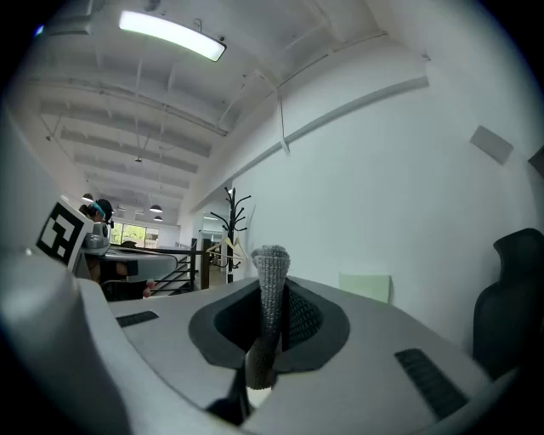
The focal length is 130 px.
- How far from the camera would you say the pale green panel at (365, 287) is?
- approximately 0.503 meters
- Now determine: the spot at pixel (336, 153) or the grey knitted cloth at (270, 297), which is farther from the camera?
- the spot at pixel (336, 153)
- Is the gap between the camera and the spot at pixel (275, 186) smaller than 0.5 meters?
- no
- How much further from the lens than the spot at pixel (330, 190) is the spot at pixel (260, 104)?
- approximately 0.765 meters
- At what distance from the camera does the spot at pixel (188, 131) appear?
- approximately 2.484 meters
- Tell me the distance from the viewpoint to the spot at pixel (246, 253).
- approximately 1.298 meters
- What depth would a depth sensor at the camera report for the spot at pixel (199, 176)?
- approximately 3.550 meters
